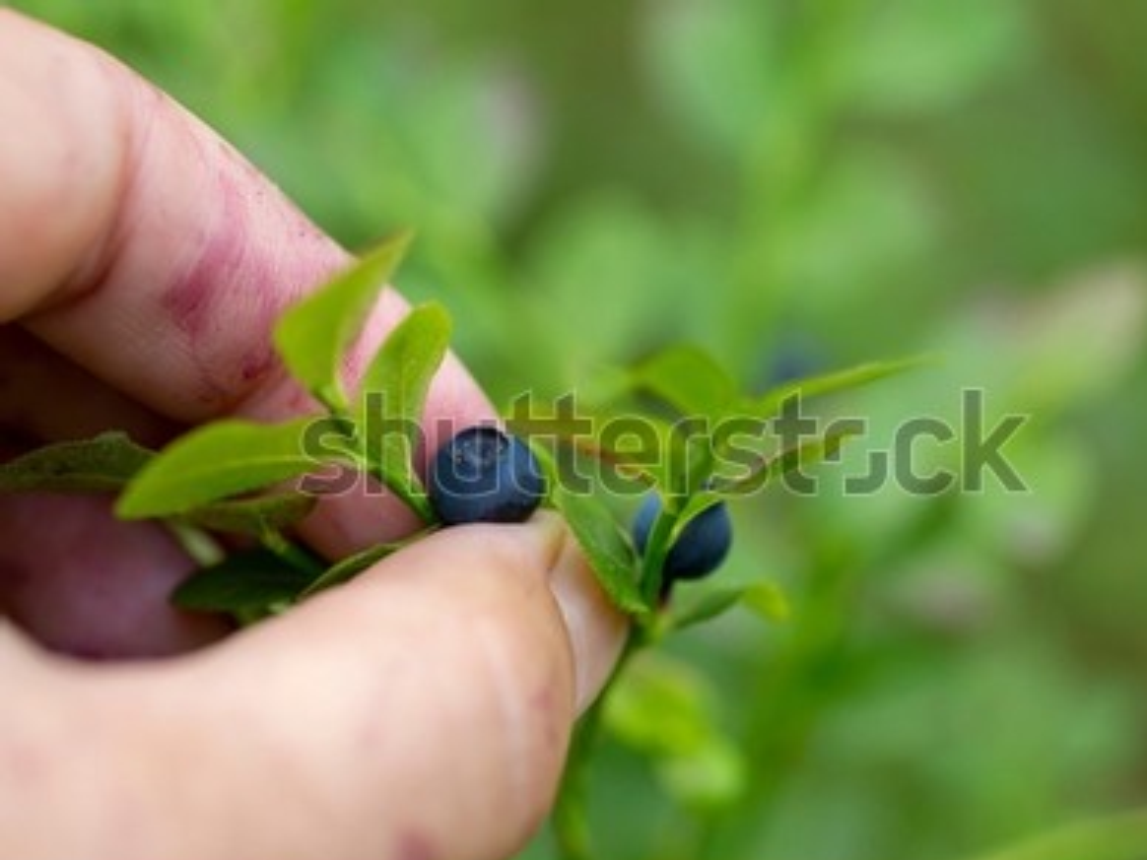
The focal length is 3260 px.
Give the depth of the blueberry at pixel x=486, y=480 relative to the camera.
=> 9 inches
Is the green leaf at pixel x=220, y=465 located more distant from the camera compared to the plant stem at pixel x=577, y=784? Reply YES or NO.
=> NO
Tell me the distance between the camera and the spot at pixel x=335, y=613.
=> 8 inches
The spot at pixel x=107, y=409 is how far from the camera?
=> 10 inches
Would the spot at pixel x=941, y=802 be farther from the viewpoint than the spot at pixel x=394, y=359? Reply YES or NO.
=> YES
